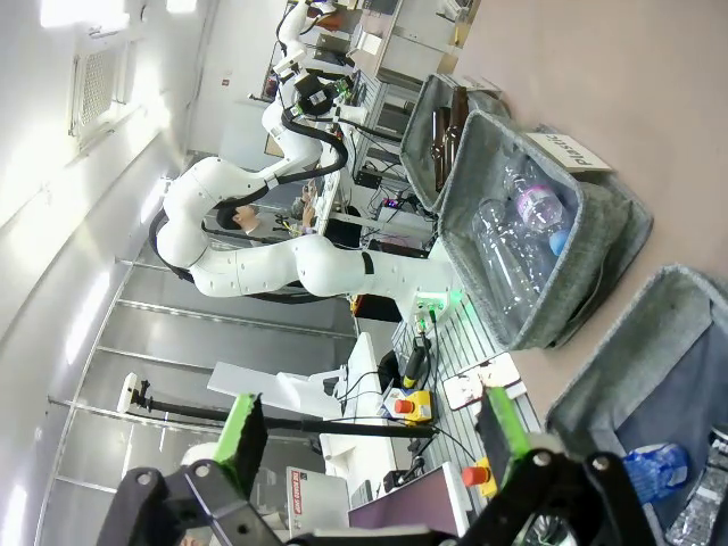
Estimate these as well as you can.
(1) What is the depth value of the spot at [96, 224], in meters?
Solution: Roughly 2.682 meters
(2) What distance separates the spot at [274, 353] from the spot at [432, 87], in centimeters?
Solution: Roughly 316.3 centimeters
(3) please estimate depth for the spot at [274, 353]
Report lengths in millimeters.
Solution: Roughly 3633 millimeters
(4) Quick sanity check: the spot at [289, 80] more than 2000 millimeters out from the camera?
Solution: Nope
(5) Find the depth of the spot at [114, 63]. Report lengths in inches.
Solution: Roughly 88.4 inches
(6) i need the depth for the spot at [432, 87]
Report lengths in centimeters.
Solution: Roughly 81.3 centimeters
